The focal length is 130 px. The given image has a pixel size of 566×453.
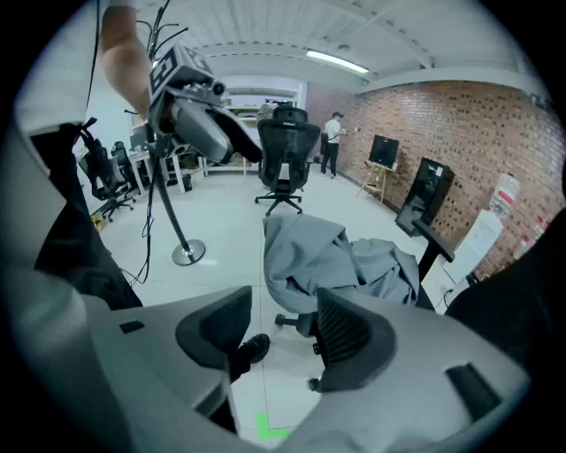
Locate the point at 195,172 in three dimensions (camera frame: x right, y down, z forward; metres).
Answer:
(-1.619, -0.931, 2.058)

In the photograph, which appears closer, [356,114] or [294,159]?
[294,159]

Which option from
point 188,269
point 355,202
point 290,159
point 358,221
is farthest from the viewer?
point 355,202

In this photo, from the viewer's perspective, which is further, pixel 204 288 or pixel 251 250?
pixel 251 250

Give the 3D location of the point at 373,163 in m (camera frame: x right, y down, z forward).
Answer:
(1.465, -0.998, 1.856)

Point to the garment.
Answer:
(326, 256)

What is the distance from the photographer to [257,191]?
1.980 metres

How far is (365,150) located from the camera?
2.585 meters

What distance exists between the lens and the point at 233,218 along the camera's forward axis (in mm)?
1359

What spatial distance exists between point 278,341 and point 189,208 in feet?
5.500

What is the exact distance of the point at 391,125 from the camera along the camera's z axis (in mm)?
1758

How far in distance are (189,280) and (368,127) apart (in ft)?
12.945

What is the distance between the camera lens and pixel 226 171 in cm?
281.5

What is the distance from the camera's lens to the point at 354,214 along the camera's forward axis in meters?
1.723

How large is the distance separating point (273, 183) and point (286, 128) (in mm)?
486

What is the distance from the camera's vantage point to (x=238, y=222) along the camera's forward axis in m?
1.319

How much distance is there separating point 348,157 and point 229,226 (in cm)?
356.2

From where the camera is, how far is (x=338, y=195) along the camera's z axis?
2.216 meters
